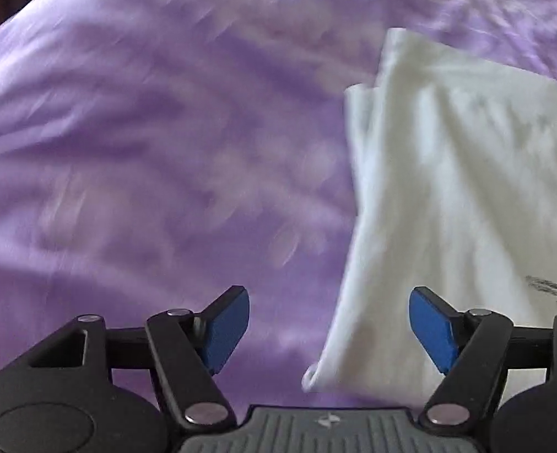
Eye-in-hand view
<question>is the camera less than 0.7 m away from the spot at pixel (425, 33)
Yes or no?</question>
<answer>yes</answer>
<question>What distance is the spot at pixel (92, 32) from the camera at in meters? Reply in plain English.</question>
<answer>The range from the camera to the spot at pixel (92, 32) is 0.258 m.</answer>
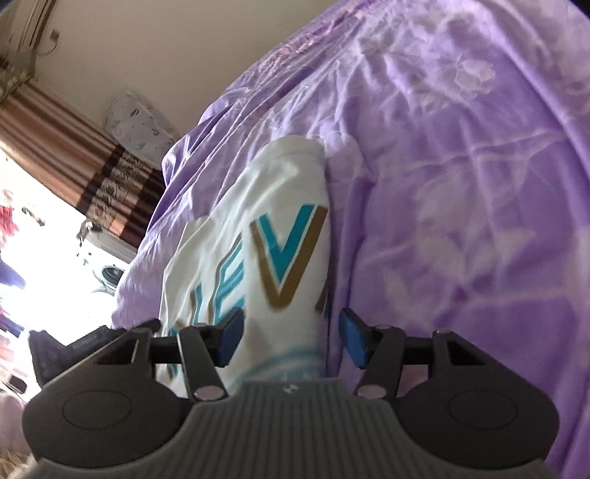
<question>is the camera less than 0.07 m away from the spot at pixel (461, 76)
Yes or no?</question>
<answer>no</answer>
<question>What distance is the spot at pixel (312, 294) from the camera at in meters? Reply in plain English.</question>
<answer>The range from the camera to the spot at pixel (312, 294) is 0.163 m.</answer>
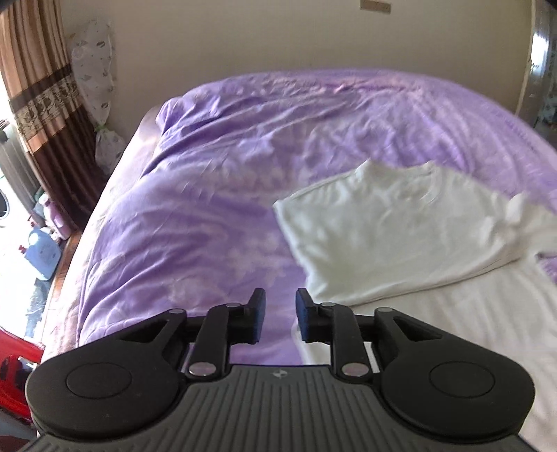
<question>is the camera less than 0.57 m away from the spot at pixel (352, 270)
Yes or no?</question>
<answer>yes</answer>
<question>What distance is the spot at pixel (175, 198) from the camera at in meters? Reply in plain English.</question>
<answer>The range from the camera to the spot at pixel (175, 198) is 0.413 m.</answer>
